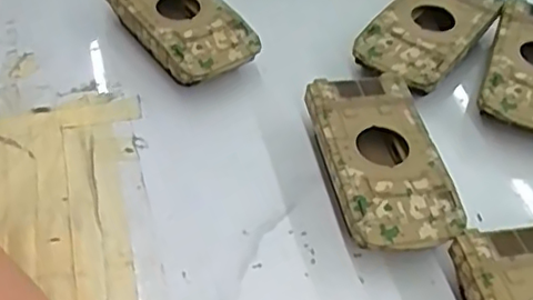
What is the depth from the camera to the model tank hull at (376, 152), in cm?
31.2
